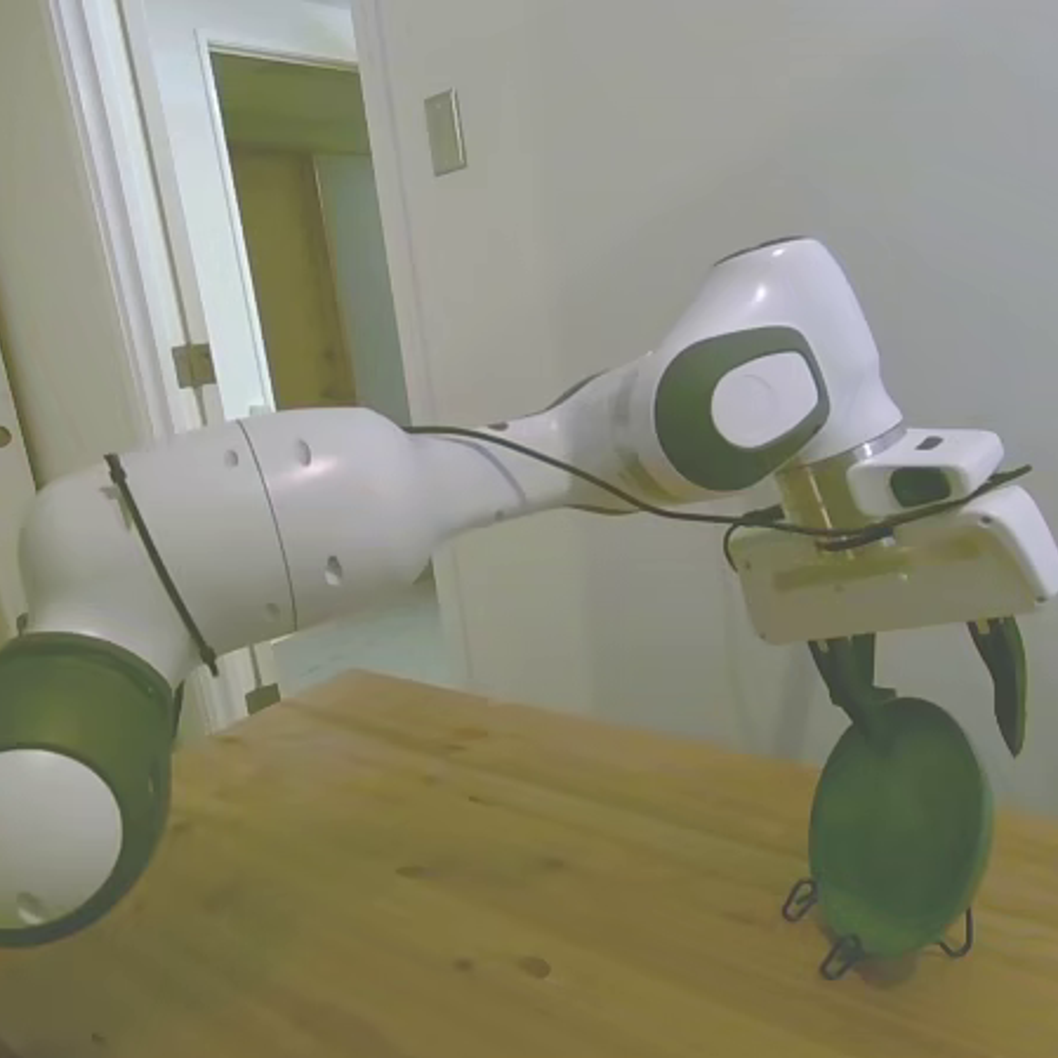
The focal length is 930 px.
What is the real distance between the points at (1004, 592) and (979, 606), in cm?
1.8
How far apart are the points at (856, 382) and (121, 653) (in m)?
0.43
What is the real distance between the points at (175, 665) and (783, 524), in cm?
40.9
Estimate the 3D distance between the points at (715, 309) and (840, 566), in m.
0.19
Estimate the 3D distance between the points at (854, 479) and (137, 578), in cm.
39.9
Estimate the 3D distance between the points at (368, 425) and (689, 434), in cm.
17.4
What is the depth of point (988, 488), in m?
0.53
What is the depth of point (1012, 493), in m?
0.52
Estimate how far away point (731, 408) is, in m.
0.50
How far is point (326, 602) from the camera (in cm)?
44.1
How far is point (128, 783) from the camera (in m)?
0.36
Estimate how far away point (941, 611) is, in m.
0.56
